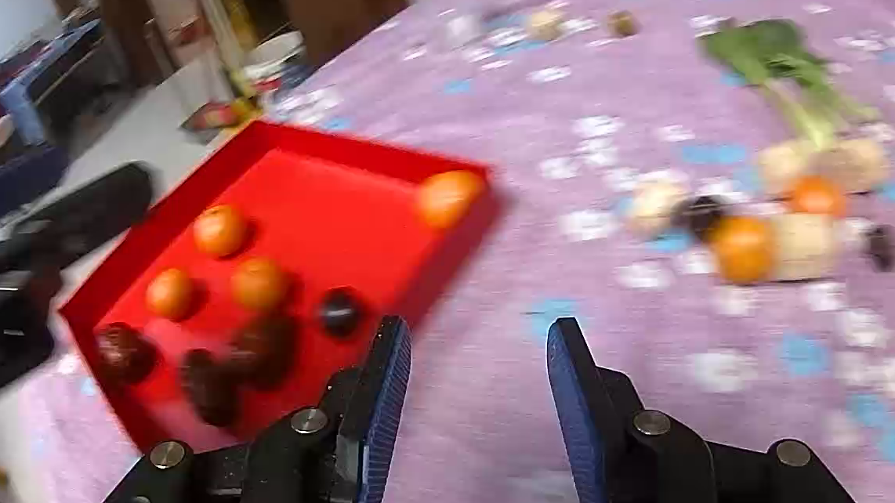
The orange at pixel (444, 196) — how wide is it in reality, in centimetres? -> 3.5
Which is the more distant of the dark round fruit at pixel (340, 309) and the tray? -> tray
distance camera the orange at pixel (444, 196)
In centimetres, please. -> 25.7
